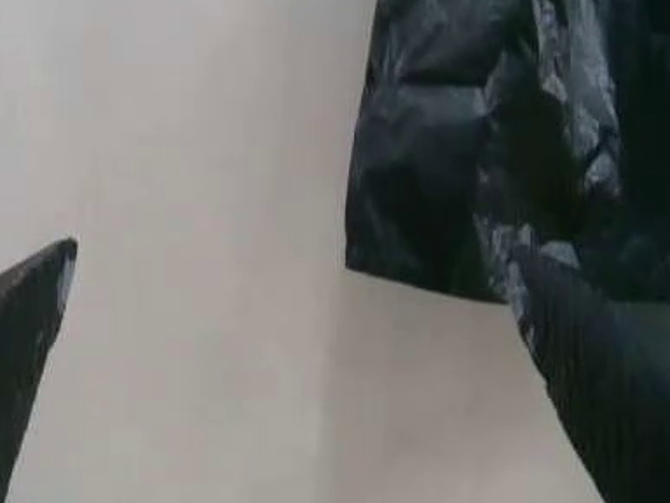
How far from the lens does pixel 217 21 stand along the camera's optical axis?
0.529 metres

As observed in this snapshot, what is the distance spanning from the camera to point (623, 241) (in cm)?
49.8

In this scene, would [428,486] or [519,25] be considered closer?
[519,25]

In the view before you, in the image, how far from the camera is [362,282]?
57.7cm

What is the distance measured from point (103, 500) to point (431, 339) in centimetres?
37.4

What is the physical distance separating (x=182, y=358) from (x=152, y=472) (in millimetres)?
103

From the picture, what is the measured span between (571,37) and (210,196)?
12.88 inches

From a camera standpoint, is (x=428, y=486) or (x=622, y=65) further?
(x=428, y=486)

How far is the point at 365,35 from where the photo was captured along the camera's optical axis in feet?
1.783

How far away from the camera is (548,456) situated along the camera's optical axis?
2.030 ft

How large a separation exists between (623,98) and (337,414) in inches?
13.00

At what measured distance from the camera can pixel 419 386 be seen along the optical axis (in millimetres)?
597

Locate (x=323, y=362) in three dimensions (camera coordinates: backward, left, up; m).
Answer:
(-0.585, 0.012, -0.085)

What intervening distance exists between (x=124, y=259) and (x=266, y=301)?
14.8cm

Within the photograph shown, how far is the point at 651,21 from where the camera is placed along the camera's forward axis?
48.6cm

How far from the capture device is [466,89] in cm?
48.9

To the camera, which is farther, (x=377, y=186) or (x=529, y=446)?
(x=529, y=446)

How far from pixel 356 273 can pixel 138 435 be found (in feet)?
0.868

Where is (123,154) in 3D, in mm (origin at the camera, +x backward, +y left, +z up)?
(-538, 209, 72)

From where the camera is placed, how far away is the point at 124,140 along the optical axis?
53.6cm

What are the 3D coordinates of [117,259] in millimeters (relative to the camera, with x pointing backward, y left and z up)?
(-551, 220, -6)
